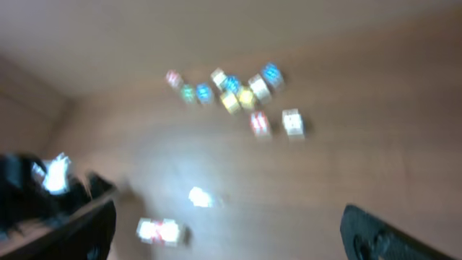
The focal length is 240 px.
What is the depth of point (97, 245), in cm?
8.2
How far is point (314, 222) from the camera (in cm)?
37.3
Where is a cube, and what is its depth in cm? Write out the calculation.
Position in the image: (292, 122)
Endpoints: (283, 124), (303, 122)
Apparent span = sqrt((303 - 283)^2 + (124 - 122)^2) = 20 px
Real span ≈ 3.6 cm
Distance from the camera = focal length * real span / apparent span = 240 * 3.6 / 20 = 43.2 cm
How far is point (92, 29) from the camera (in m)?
0.63
